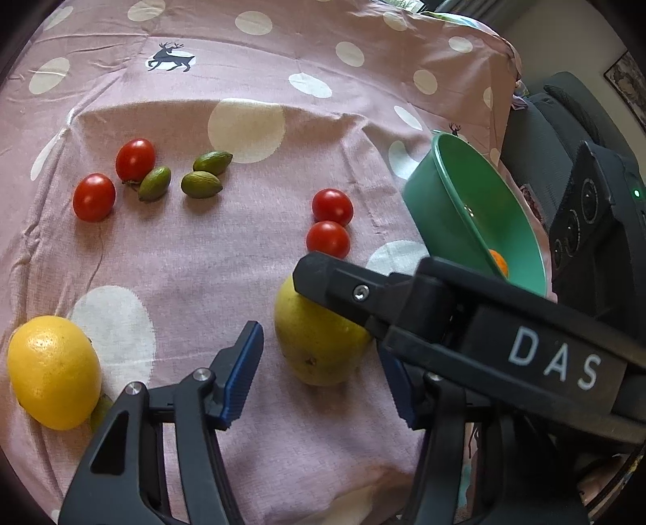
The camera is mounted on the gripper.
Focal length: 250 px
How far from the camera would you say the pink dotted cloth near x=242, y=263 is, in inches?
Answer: About 5.8 in.
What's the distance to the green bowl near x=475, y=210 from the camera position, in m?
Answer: The green bowl near x=475, y=210 sits about 0.283 m away.
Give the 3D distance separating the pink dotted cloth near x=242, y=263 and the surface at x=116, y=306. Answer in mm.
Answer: 84 mm or so.
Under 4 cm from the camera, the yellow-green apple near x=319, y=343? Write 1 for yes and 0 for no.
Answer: 0
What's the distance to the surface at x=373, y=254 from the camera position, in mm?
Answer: Looks like 177 mm.
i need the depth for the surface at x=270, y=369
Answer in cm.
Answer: Its depth is about 12.7 cm.
